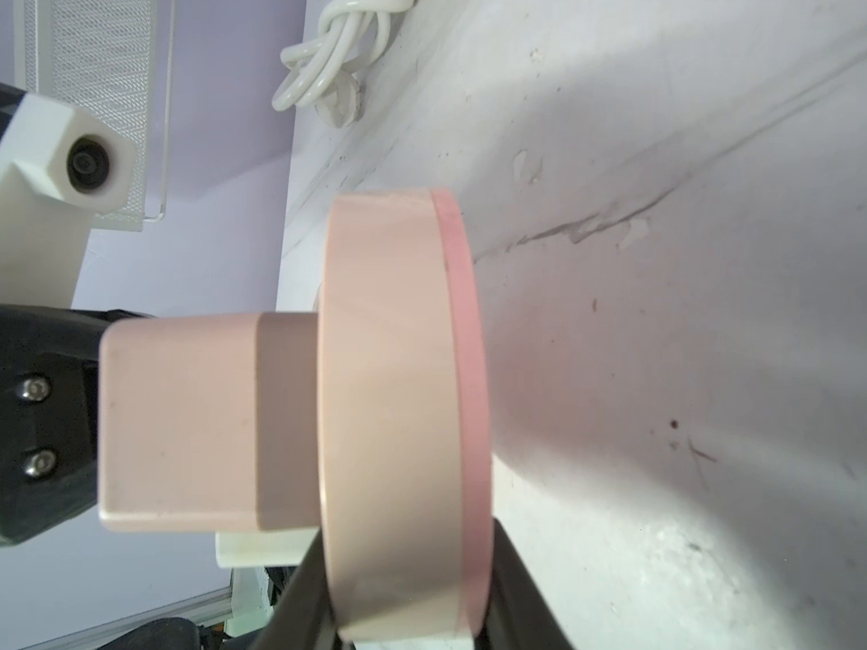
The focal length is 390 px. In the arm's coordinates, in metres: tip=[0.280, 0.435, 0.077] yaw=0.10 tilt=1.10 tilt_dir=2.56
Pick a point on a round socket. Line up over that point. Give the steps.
Round socket: at (399, 402)
Spot straight below the gripper: (566, 500)
Gap right in the image ≈ 0.026 m (as if seen from straight overhead; perspective puts the point's pixel left of the landing spot)
Gap up in the image ≈ 0.034 m
Image right, in the arm's axes = (cos(yaw), sin(yaw)) = (cos(0.10), sin(0.10)) = (0.995, 0.100)
Image up, in the arm's axes = (-sin(yaw), cos(yaw)) = (-0.100, 0.995)
Move = gap right × image right + gap up × image up = 0.026 × (0.995, 0.100) + 0.034 × (-0.100, 0.995) = (0.022, 0.036) m
Target = tip + move = (0.280, 0.435) + (0.022, 0.036) = (0.302, 0.471) m
Length of the move = √(0.022² + 0.036²) = 0.042 m
Already lined up (within 0.02 m)? 0.042 ≥ 0.02, so no
